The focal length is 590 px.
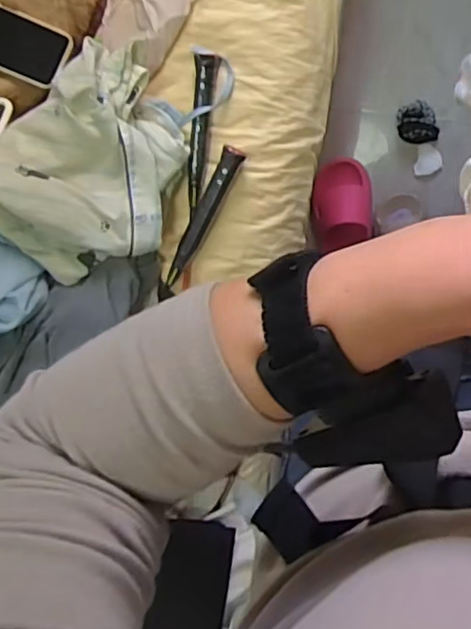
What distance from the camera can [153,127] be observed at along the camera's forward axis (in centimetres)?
76.2

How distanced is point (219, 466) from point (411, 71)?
3.428 feet

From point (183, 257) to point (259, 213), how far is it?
0.12 m

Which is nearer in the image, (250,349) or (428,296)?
(428,296)

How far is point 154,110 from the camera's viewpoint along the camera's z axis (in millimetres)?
778

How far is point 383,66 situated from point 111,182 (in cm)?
65.2

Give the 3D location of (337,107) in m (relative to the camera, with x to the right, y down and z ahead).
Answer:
(0.206, -0.421, 1.124)

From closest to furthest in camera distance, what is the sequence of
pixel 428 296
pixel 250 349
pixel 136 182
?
pixel 428 296 < pixel 250 349 < pixel 136 182

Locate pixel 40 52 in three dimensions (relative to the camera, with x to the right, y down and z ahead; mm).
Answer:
(-257, -349, 768)

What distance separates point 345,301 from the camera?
0.22m

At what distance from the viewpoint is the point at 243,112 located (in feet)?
2.50

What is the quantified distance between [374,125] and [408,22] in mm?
219

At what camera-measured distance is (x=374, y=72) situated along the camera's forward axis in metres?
1.10

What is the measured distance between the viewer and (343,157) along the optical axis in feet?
3.74

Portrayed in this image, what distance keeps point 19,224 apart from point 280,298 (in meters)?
0.61

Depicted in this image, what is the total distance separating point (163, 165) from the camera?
2.522 feet

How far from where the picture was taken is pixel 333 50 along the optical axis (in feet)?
2.53

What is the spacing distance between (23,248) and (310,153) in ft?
1.29

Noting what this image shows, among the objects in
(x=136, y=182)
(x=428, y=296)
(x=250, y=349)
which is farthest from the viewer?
(x=136, y=182)

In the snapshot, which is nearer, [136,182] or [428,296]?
[428,296]

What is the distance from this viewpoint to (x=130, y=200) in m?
0.76

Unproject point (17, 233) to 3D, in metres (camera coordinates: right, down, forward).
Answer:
(-0.264, -0.109, 0.768)
